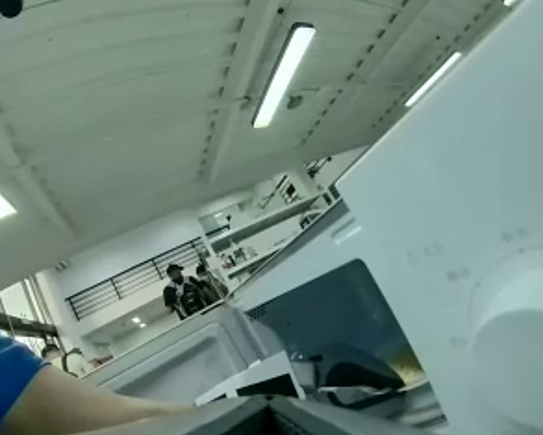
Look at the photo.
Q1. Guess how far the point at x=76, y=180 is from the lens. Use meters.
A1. 2.403 meters

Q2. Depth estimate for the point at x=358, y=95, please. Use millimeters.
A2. 3699 millimeters

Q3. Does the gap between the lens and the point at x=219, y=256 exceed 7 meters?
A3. nope

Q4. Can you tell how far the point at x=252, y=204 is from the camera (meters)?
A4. 3.901 meters

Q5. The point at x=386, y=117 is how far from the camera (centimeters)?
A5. 447.1 centimeters

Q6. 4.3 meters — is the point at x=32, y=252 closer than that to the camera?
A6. yep

